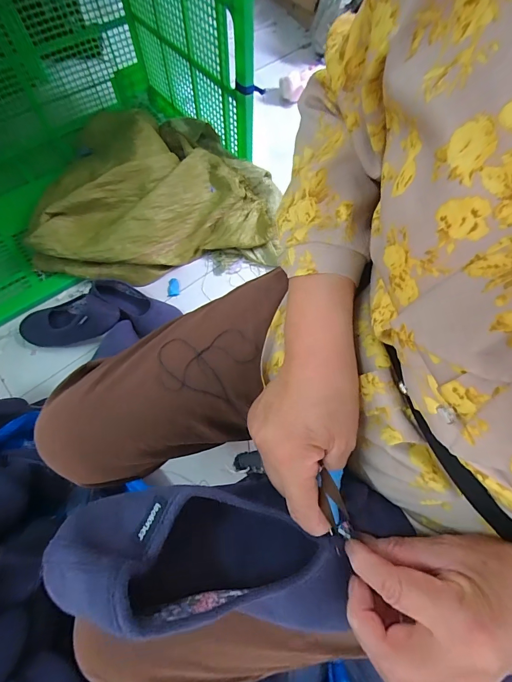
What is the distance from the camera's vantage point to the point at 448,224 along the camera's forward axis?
17.1 cm

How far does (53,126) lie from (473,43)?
1.280m

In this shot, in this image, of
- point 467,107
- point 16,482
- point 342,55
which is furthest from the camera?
point 16,482

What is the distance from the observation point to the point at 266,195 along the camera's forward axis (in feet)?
3.283

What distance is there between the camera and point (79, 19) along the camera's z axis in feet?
3.255

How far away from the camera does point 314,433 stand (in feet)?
0.756

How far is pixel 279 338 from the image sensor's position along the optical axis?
341 mm

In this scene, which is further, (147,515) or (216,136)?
(216,136)

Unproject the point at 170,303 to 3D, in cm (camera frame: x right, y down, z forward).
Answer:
(-22.0, -9.6, 92.2)

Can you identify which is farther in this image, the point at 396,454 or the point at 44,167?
the point at 44,167

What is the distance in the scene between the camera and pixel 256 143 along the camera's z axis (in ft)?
4.392

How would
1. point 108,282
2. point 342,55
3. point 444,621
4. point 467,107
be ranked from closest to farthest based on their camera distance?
point 467,107 < point 444,621 < point 342,55 < point 108,282

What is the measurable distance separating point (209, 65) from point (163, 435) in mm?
978

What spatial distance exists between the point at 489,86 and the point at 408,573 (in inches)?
10.06

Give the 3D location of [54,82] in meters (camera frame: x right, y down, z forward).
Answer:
(-0.591, -0.758, 1.046)

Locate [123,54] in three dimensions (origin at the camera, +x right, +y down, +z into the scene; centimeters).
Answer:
(-41.4, -89.5, 111.2)

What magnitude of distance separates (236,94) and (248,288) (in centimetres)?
73.5

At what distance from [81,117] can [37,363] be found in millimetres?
820

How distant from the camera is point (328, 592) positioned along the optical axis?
0.778ft

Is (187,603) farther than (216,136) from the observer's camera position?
No

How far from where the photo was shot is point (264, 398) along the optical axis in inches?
10.34

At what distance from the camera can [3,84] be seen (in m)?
0.941

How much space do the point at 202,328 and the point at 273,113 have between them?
121.0 cm
